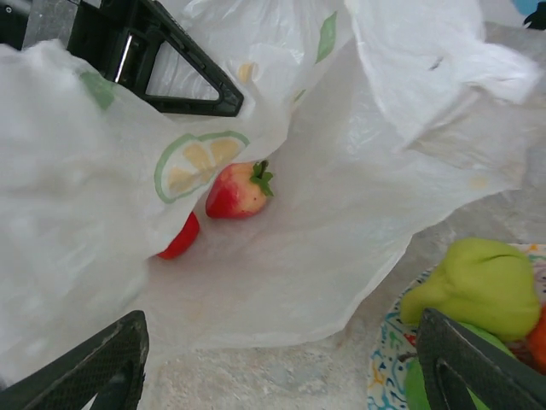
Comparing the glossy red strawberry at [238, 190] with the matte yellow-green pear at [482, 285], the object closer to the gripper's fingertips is the matte yellow-green pear.
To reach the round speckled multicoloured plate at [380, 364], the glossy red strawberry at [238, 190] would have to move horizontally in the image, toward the right.
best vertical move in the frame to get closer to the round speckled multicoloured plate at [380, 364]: down
